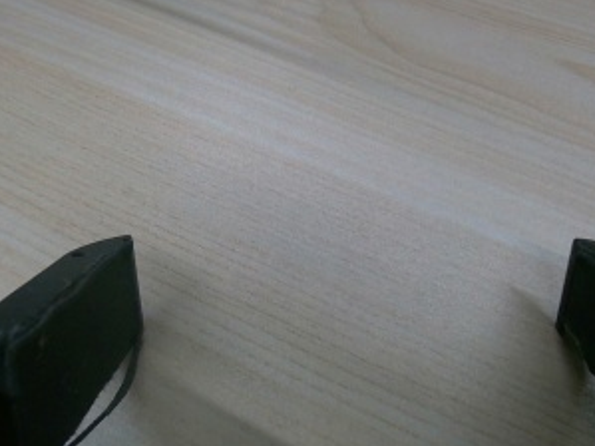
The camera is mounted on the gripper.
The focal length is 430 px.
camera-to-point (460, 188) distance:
113 mm
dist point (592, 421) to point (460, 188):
59 mm
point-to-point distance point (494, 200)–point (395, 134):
32 mm
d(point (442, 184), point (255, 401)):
71 mm
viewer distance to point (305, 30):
141 mm
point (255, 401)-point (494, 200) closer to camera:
point (255, 401)
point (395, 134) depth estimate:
121 mm
